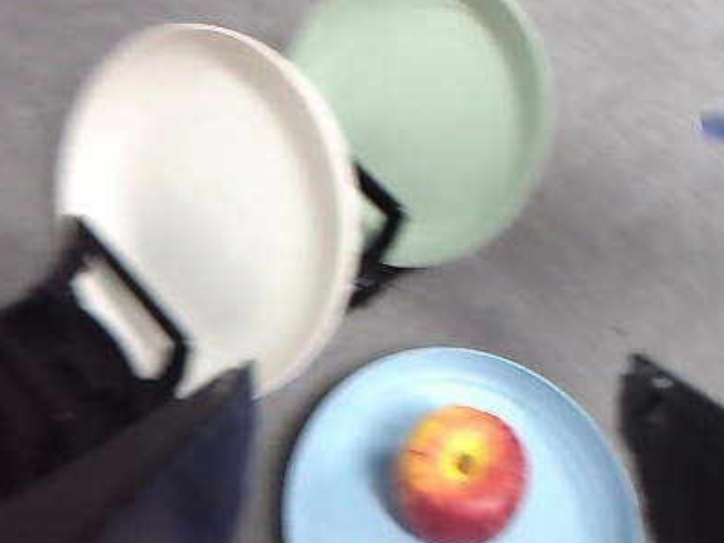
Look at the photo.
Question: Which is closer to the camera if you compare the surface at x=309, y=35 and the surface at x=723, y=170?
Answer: The surface at x=309, y=35.

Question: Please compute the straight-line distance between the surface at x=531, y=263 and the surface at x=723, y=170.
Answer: Approximately 24.6 cm.

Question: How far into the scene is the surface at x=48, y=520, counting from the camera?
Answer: Approximately 8.9 cm.

